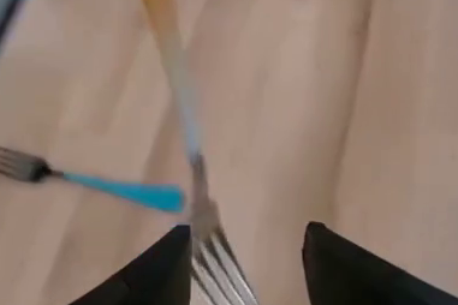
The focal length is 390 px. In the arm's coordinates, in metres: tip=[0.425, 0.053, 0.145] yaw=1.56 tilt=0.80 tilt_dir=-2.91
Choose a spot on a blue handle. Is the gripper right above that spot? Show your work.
Blue handle: at (162, 197)
Where the gripper would land: (287, 294)
Gap right in the picture ≈ -0.084 m
Gap up in the picture ≈ 0.068 m
Picture right, in the arm's axes = (cos(yaw), sin(yaw)) = (cos(1.56), sin(1.56)) = (0.011, 1.000)
Picture up, in the arm's axes = (-sin(yaw), cos(yaw)) = (-1.000, 0.011)
Move = gap right · picture right + gap up · picture up = -0.084 · (0.011, 1.000) + 0.068 · (-1.000, 0.011) = (-0.069, -0.083) m
Target = tip + move = (0.425, 0.053) + (-0.069, -0.083) = (0.356, -0.030) m
Length of the move = √((-0.069)² + (-0.083)²) = 0.108 m
Lined up (within 0.02 m)? 0.108 ≥ 0.02, so no
